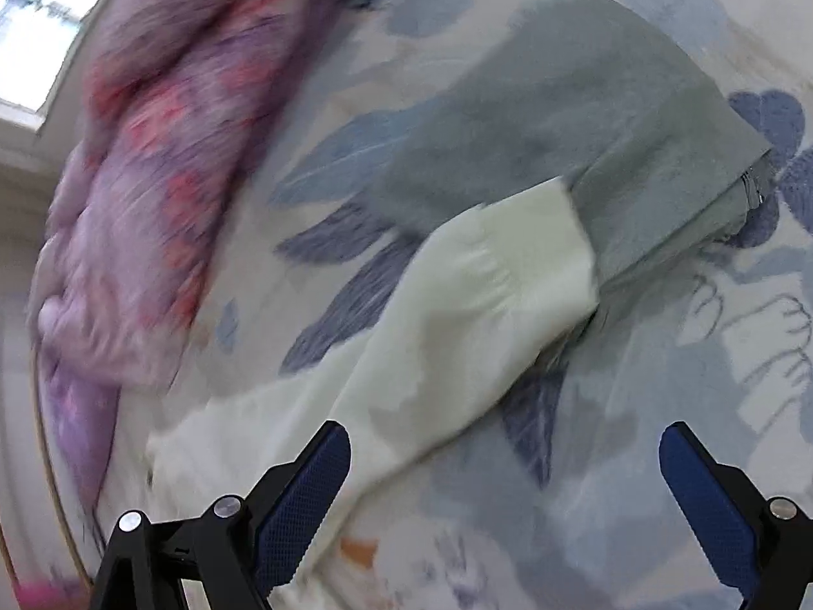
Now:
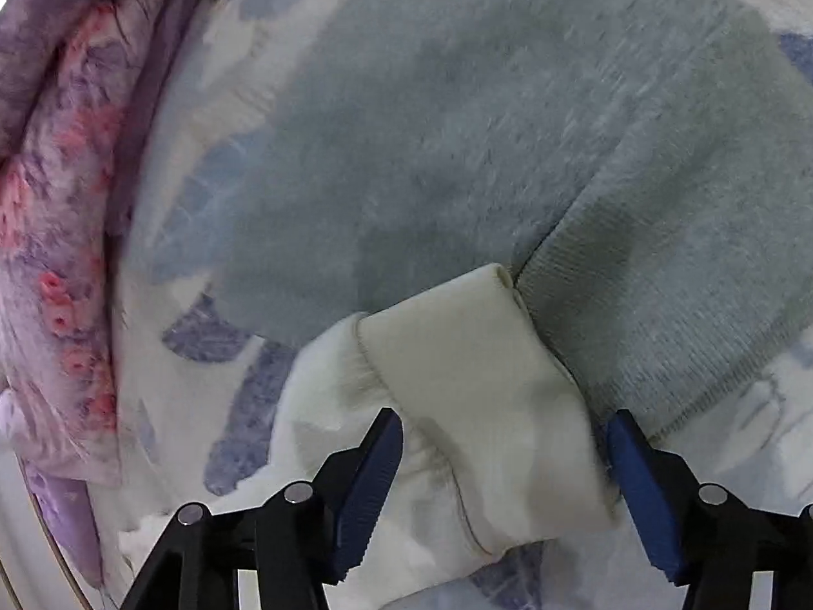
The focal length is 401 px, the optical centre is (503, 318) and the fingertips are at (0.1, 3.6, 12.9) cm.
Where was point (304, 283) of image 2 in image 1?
[444, 194]
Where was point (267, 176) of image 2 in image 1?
[434, 133]
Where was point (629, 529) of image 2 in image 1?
[621, 380]
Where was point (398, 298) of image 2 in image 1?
[506, 196]
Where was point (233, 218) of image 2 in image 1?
[377, 163]
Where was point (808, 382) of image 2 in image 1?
[740, 293]
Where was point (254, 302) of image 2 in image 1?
[406, 204]
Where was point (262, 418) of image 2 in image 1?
[365, 301]
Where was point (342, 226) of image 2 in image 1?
[479, 163]
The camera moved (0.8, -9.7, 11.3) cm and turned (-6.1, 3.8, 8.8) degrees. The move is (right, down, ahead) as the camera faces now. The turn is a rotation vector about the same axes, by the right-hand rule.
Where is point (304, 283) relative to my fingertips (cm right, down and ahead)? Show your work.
Same point in image 1: (444, 194)
Lens distortion: large, but it has little effect on this depth
With the camera's turn undone = (444, 194) rotated by (6.1, -3.8, -8.8) degrees = (391, 157)
Disparity in y = 157 − 283 = -126 px
Pixels from centre = 157 − 318 = -161 px
Depth = (focal length × move down − pixels from centre × move ahead) ÷ disparity = (401 × (-9.7) − (-161) × 11.3) ÷ (-126) = (-3889.7 − (-1819.3)) ÷ (-126) = -2070.4 ÷ (-126) = 16.4 cm
Right of the camera ≈ -8.9 cm
Down from the camera ≈ -1.6 cm
Offset = (right, down, depth) − fingertips = (-8.9, -1.6, 16.4) − (0.1, 3.6, 12.9) = (-9.0, -5.2, 3.5) cm
Between the fingers? no
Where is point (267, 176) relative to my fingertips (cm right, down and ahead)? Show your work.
Same point in image 1: (434, 133)
Lens distortion: too large to triangulate
Estimated depth ≈ 14.5 cm
Right of the camera ≈ -10.3 cm
Down from the camera ≈ -6.2 cm
Offset = (right, down, depth) − fingertips = (-10.3, -6.2, 14.5) − (0.1, 3.6, 12.9) = (-10.4, -9.8, 1.6) cm
Between the fingers? no
